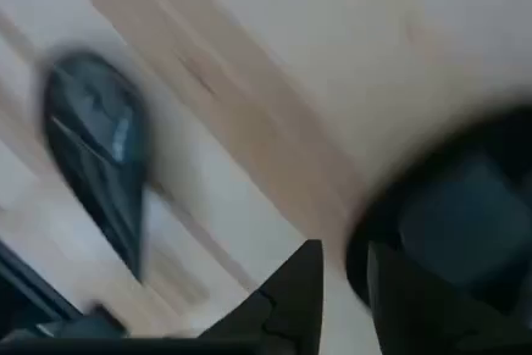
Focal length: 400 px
how far to the teardrop plate at [101, 139] from gripper tips in each direction
Report lengths in mm. 95 to the left, 18 up, 62 forward
Relative to my gripper, is the squarish plate at [491, 236] on the left or the right? right
Determine the axial distance between the fingertips and the squarish plate at [491, 236]. Report lengths in mm. Digits only. 30
